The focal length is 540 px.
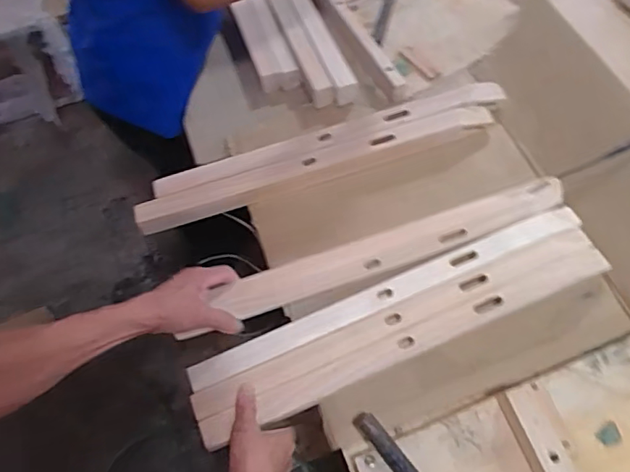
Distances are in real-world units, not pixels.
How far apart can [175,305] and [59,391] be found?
1030mm

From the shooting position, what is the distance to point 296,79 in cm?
91.4

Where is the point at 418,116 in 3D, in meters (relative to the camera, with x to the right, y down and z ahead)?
(0.155, -0.180, 0.816)

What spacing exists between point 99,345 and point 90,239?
1.230 metres

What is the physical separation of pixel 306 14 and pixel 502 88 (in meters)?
0.365

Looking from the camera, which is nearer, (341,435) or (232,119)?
(341,435)

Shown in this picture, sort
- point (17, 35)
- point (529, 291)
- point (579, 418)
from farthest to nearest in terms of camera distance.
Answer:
point (17, 35) > point (529, 291) > point (579, 418)

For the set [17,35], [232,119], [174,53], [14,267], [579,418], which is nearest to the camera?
[579,418]

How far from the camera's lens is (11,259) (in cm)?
172.0

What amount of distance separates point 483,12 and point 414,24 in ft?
0.411

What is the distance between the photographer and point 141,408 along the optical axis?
1.468 m

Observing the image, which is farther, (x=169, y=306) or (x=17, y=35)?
(x=17, y=35)

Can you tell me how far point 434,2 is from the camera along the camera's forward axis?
0.987m

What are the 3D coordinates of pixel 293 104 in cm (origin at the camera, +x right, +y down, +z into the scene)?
(-3.6, -22.2, 91.8)

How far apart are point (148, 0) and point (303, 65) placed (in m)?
0.258

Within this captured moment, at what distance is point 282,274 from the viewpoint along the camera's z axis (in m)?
0.706

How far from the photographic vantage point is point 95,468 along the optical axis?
1.388 meters

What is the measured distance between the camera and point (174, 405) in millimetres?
1468

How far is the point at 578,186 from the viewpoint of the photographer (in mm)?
765

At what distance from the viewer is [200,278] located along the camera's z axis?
690 mm

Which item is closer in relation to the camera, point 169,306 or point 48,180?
point 169,306

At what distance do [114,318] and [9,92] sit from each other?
155.2 cm

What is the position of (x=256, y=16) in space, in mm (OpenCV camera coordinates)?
(-99, -373, 921)
